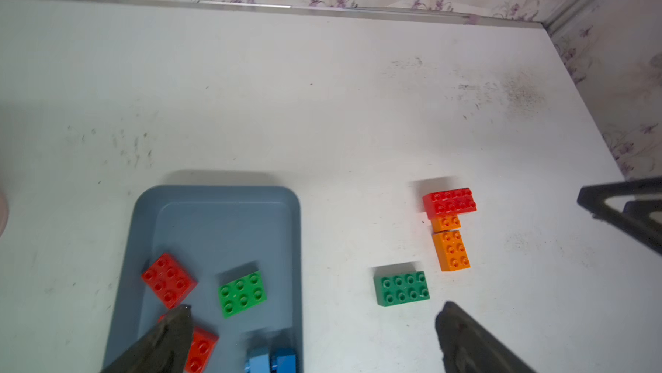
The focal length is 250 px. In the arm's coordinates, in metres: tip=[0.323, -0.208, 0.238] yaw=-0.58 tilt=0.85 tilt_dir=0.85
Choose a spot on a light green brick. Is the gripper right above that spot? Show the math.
Light green brick: pixel (243, 293)
Where the gripper would land: (288, 290)
Offset right in the image ≈ -0.051 m
Offset up in the image ≈ -0.002 m
Image right, in the arm's axes = (cos(yaw), sin(yaw)) = (cos(-0.58), sin(-0.58)) = (0.836, -0.548)
Image up, in the arm's axes = (-sin(yaw), cos(yaw)) = (0.548, 0.836)
Move = offset right * image right + offset up * image up = -0.051 * (0.836, -0.548) + (-0.002) * (0.548, 0.836) = (-0.044, 0.026) m
Target = tip + move = (0.323, -0.208) + (-0.044, 0.026) = (0.279, -0.182) m
Length of the move = sqrt((-0.044)^2 + 0.026^2) = 0.051 m
Lined up (within 0.02 m)? 0.051 >= 0.02, so no
